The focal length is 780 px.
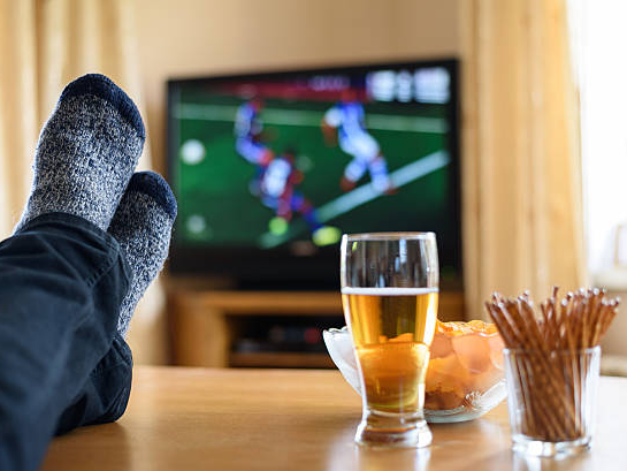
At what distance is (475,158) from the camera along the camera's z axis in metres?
2.35

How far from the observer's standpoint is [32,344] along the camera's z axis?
45cm

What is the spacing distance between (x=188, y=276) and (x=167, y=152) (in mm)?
459

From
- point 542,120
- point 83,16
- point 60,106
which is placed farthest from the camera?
point 83,16

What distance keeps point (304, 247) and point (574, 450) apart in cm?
211

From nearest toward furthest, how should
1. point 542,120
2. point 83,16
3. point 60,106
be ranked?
point 60,106, point 542,120, point 83,16

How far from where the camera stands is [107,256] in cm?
57

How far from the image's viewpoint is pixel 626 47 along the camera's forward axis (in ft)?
7.29

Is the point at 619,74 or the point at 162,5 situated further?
the point at 162,5

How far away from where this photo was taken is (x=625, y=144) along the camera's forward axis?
2.21 meters

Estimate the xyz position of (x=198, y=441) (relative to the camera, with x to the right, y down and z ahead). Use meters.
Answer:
(-0.08, 0.15, 0.57)

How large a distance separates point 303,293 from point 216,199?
46 centimetres

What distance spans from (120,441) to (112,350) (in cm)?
9

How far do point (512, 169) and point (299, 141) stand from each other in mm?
733

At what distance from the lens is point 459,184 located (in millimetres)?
2488

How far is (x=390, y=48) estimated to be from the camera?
2949 mm

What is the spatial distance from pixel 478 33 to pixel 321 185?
0.69m

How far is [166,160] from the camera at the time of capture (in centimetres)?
275

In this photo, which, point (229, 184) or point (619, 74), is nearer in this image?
point (619, 74)

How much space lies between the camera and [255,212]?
267 cm

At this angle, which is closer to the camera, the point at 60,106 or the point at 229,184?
the point at 60,106

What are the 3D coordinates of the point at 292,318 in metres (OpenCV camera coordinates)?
(-0.07, 0.29, 2.68)

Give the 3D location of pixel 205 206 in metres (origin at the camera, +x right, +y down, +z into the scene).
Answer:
(-0.38, -0.10, 2.70)
